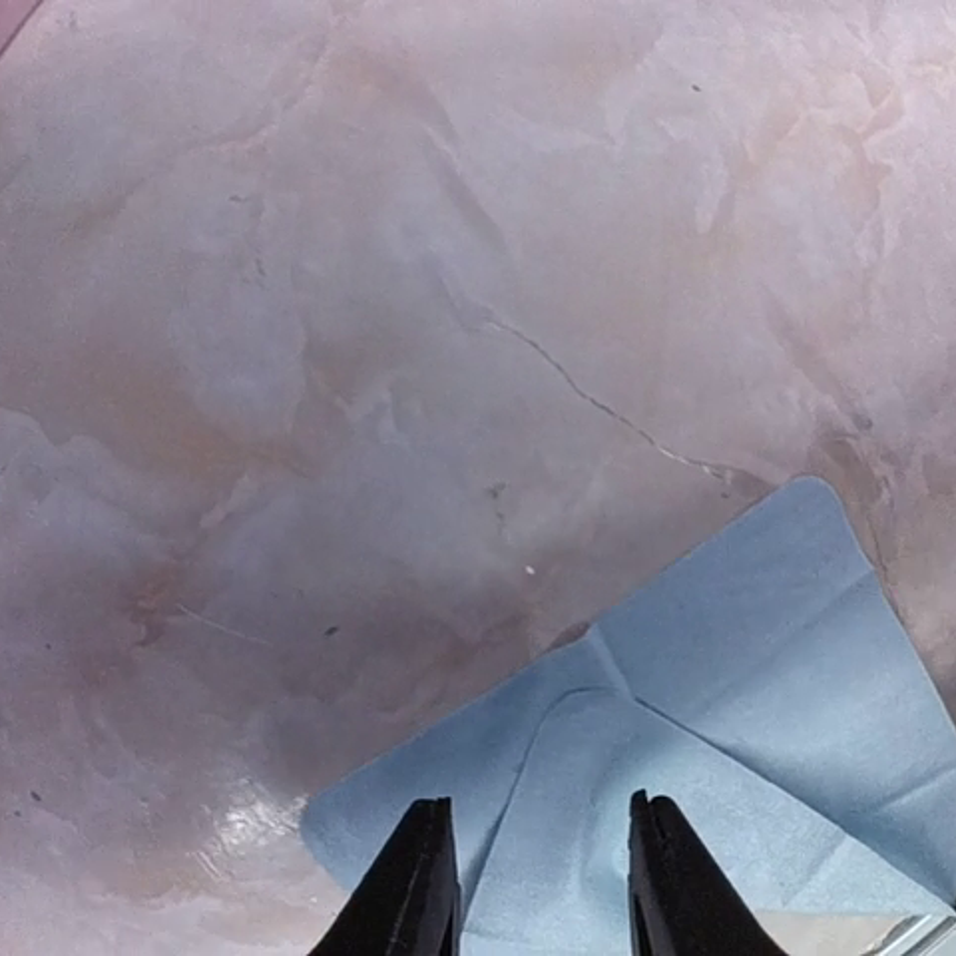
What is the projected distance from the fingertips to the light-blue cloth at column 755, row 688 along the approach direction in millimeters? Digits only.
45
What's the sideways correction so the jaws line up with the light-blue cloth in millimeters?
47 to the right
